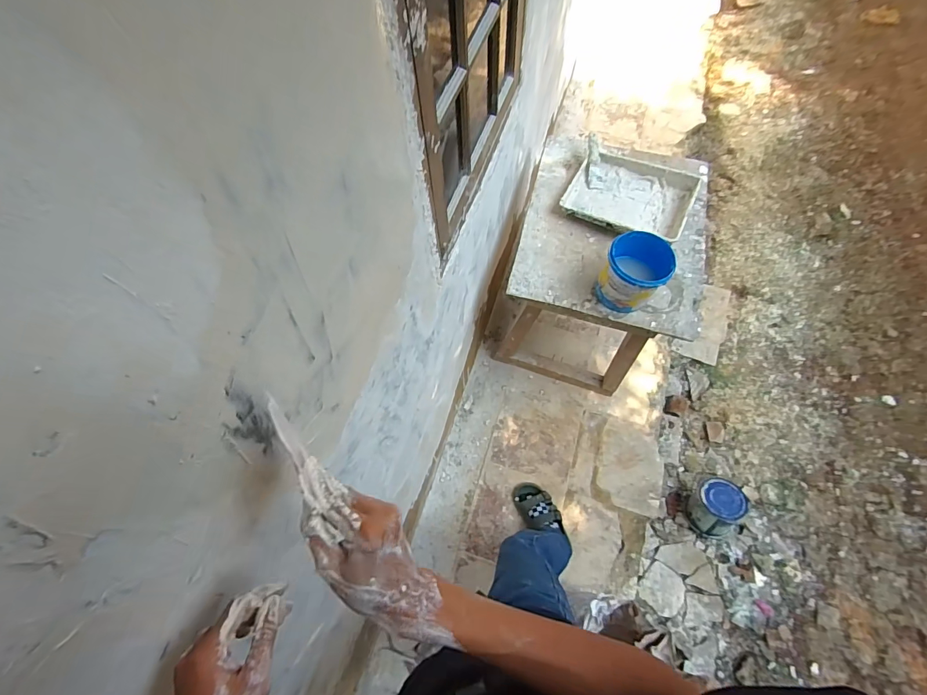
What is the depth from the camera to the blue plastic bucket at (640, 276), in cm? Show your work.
Opposite edges: (650, 232), (620, 313)
Actual span across the view: about 23.0 cm
Span in pixels = sqrt((650 - 620)^2 + (313 - 232)^2) = 86 px
Focal length: about 420 px
Distance = focal length * actual span / span in pixels = 420 * 23.0 / 86 = 112.3 cm
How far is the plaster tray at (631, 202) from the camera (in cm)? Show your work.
Opposite edges: (570, 180), (692, 205)
Actual span across the view: about 38.6 cm
Span in pixels = sqrt((692 - 570)^2 + (205 - 180)^2) = 125 px
Distance = focal length * actual span / span in pixels = 420 * 38.6 / 125 = 129.7 cm
